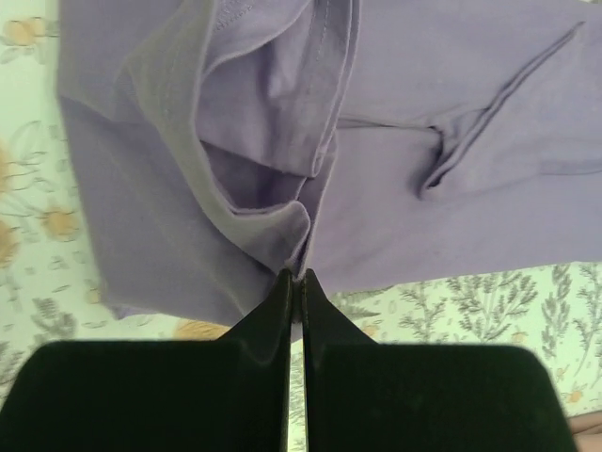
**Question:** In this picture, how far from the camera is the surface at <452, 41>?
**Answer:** 10.9 inches

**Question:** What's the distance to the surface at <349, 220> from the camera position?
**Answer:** 10.7 inches

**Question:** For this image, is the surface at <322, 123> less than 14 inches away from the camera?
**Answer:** Yep

